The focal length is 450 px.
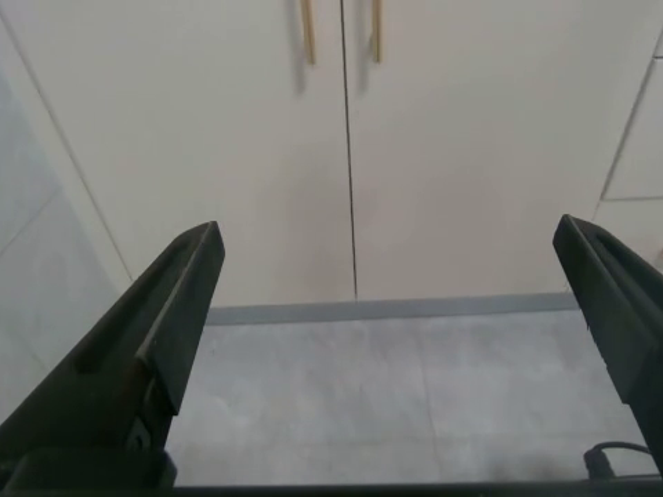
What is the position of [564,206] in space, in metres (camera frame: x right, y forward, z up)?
(0.374, 0.697, 0.068)

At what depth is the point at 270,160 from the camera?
0.645 metres

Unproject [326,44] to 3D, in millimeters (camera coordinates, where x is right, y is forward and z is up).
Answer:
(-5, 545, 247)

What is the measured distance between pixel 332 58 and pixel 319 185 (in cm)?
18.4

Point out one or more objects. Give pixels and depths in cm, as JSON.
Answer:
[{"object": "double cabinet doors", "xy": [346, 138], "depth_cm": 62.4}]

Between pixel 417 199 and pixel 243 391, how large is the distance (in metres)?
0.465

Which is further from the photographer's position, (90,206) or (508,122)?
(90,206)

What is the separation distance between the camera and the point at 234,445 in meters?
0.746

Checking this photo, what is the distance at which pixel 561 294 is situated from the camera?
873mm

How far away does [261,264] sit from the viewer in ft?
2.527

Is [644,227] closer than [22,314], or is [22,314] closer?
[22,314]

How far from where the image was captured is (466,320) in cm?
91.1

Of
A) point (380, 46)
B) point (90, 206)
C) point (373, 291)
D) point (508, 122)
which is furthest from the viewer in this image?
point (373, 291)

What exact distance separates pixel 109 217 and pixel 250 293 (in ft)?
0.842

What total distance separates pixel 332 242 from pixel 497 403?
1.332ft

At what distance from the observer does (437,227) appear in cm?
72.3

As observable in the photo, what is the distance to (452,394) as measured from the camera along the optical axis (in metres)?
0.786

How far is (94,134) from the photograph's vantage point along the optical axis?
2.025 ft
